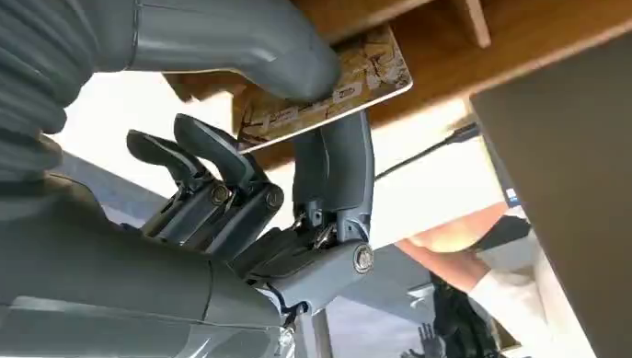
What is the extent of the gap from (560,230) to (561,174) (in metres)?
0.040

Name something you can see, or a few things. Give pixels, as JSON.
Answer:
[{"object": "card", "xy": [333, 89]}, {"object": "wooden tray", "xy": [535, 26]}]

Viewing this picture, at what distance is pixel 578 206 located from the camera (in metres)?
0.214

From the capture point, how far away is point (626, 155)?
217mm

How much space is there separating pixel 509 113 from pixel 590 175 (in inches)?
3.23

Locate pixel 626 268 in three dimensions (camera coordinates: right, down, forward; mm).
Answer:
(149, 43, 182)

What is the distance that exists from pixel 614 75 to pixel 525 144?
7.7cm

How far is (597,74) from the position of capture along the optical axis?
0.871 ft

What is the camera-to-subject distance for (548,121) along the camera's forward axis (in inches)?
10.34

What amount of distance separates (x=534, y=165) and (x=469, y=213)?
0.977 feet

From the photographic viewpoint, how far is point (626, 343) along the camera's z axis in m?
0.164

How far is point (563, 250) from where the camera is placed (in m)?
0.203

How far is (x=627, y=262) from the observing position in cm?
18.3

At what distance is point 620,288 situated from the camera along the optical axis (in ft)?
0.584

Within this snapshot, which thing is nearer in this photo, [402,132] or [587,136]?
[587,136]

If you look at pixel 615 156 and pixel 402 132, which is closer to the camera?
pixel 615 156

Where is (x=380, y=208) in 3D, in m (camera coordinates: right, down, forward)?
(0.078, 0.035, 0.476)
